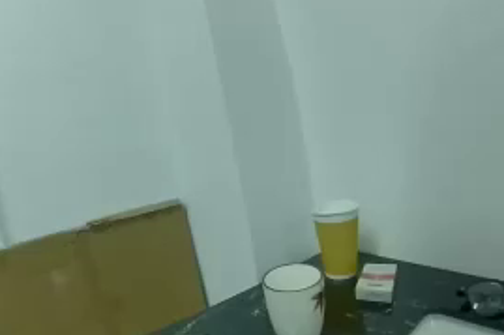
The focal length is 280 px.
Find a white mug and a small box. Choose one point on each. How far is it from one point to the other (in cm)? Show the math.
White mug: at (295, 305), depth ≈ 31.6 cm
Small box: at (379, 281), depth ≈ 40.5 cm
Gap across the image ≈ 16.6 cm
Depth gap = 40.5 - 31.6 = 8.9 cm
Distance = sqrt(gap across the image^2 + depth gap^2) = sqrt(16.6^2 + 8.9^2) = 18.8 cm
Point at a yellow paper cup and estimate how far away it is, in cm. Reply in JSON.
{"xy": [334, 242], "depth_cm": 47.0}
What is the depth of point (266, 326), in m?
0.401
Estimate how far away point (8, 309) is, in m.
0.601
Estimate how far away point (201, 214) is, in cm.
76.4
